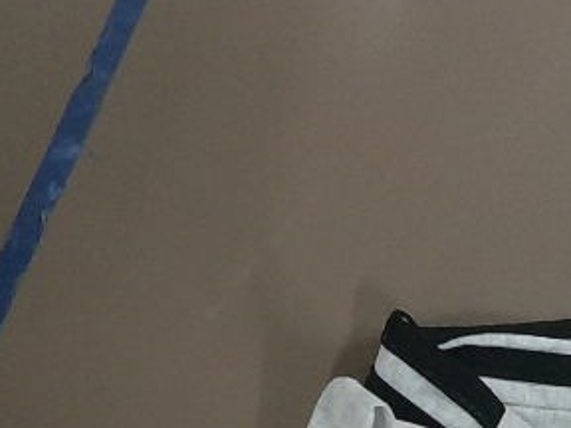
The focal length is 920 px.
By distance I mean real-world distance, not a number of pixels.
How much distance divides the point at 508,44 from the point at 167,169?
0.139 meters

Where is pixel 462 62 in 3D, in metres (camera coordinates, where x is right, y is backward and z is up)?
(0.067, -0.352, 0.057)

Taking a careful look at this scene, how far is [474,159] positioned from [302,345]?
0.314 ft

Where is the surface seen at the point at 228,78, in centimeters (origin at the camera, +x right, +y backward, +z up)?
(-1.9, -33.9, 4.8)

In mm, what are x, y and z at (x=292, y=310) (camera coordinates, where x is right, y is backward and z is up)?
(2, -317, -33)

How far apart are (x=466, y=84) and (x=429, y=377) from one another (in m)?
0.115

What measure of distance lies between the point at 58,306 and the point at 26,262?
1.8cm

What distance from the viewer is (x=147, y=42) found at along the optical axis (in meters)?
0.340

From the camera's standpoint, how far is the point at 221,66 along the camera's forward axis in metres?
0.341

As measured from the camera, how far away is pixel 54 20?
33.9 centimetres

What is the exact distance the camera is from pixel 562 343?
320 mm

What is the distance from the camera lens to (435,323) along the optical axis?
1.058ft

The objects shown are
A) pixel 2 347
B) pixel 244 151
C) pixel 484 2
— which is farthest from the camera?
pixel 484 2

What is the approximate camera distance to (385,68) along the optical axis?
1.141 ft

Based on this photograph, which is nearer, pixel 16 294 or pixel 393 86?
pixel 16 294

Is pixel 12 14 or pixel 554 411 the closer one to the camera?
pixel 554 411

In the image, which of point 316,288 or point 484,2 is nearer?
point 316,288

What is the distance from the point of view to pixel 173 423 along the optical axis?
0.990 feet

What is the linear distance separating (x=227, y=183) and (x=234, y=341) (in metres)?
0.056

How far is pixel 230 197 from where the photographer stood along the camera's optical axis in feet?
1.072

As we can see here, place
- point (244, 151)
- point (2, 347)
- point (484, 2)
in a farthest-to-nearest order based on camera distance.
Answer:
point (484, 2) → point (244, 151) → point (2, 347)

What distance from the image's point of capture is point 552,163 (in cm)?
34.4

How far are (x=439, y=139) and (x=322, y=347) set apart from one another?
0.295 ft
